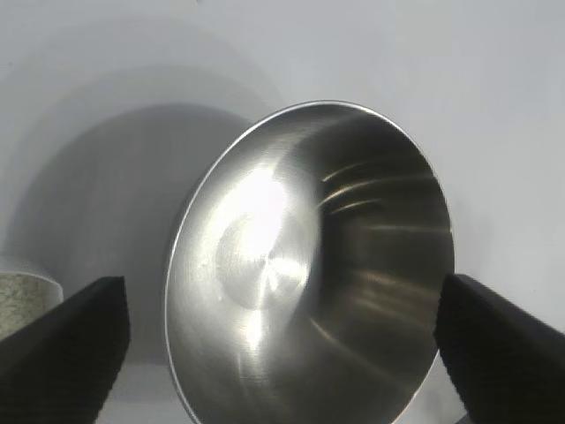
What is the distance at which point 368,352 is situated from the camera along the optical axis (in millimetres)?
308

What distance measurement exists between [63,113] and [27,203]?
0.06 metres

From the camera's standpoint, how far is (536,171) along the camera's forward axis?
48.6 centimetres

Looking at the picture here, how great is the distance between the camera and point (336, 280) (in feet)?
1.13

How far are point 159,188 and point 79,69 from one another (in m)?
0.09

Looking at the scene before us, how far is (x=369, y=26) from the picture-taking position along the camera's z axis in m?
0.40

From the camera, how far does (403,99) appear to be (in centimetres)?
41.0

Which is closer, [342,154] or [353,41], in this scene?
[342,154]

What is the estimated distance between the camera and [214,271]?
31.8 cm

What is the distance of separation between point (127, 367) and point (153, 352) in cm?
1.8

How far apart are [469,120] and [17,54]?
14.69 inches

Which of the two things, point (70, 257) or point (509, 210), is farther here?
point (509, 210)

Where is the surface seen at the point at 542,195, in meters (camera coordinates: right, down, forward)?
(0.272, -0.005, 0.492)

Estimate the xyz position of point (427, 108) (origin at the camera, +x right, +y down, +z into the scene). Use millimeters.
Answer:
(128, -84, 418)

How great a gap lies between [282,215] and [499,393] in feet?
0.83

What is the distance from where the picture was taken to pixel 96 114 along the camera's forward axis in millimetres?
293

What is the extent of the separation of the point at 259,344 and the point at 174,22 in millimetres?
234

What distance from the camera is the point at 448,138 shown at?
1.405 feet

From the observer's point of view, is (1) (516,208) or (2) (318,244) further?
(1) (516,208)

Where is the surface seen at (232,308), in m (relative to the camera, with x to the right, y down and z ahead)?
(-0.039, 0.077, 0.324)

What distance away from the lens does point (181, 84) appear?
32.2 cm
